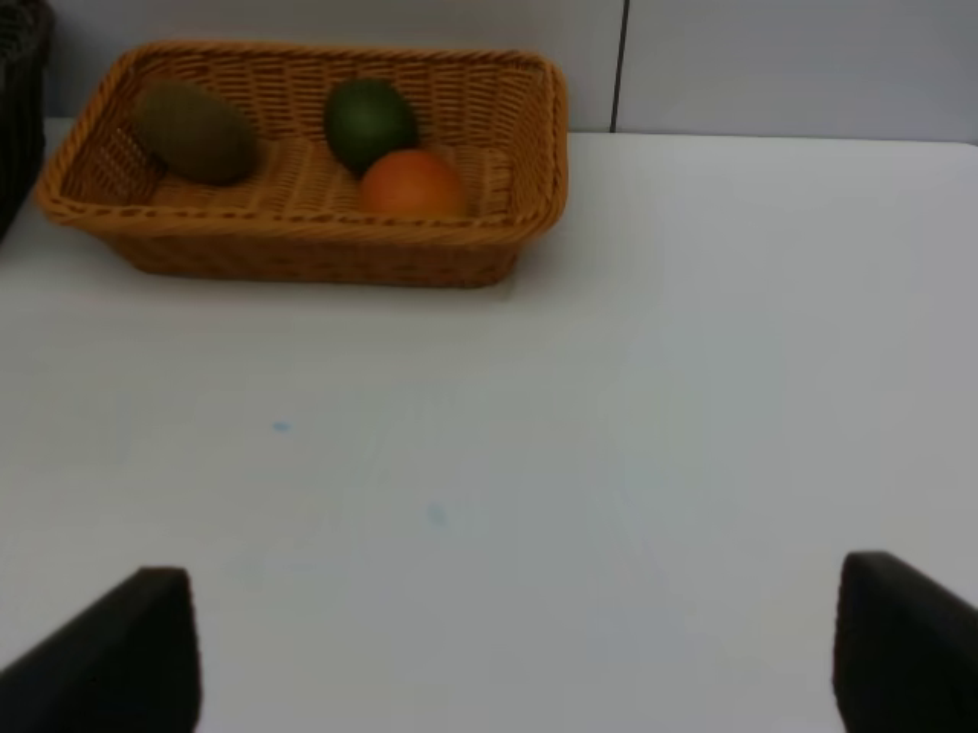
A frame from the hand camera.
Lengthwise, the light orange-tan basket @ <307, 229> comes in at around 29.7 cm.
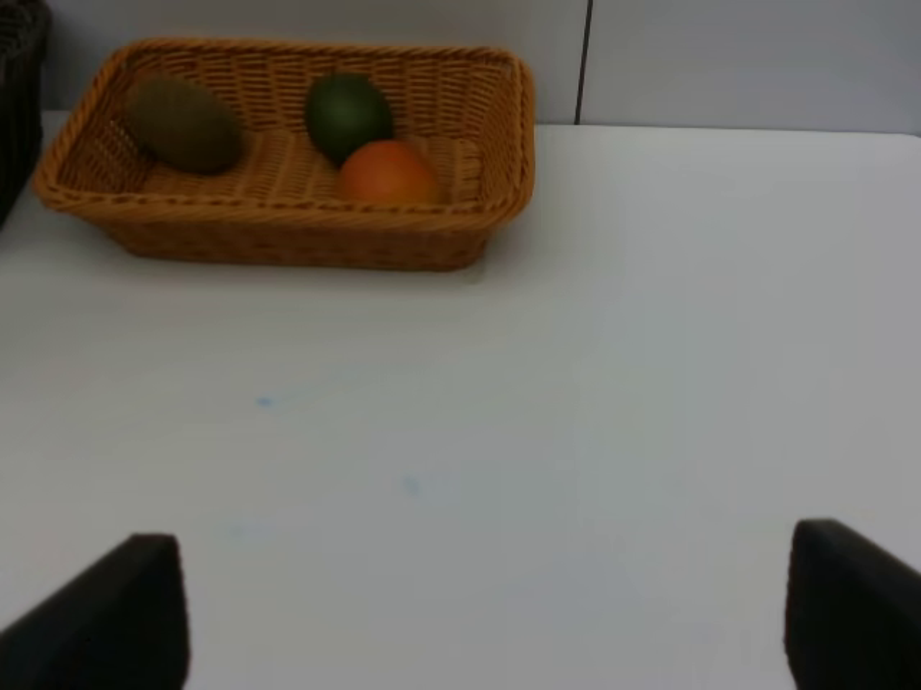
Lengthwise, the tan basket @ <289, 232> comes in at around 29.7 cm.
